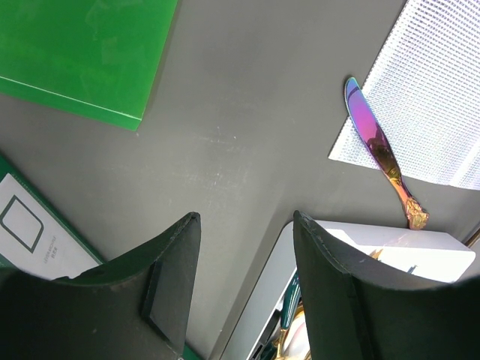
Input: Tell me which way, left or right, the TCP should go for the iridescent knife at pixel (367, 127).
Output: right
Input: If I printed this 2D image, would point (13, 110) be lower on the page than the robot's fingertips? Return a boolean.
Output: false
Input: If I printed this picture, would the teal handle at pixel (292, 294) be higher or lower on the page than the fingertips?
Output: lower
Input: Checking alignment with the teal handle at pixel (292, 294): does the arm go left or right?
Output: right
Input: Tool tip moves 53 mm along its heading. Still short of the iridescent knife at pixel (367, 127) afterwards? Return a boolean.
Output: true
